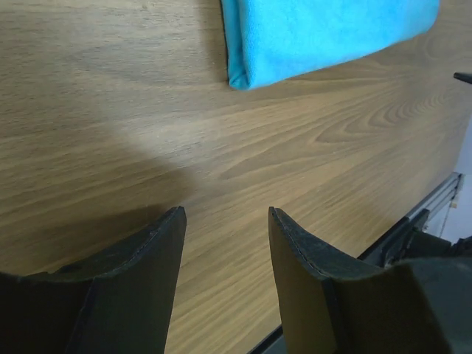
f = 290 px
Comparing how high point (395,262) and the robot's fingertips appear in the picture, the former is lower.
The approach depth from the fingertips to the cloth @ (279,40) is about 2.6 inches.
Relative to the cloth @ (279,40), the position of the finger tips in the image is lower.
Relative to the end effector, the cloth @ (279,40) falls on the right.
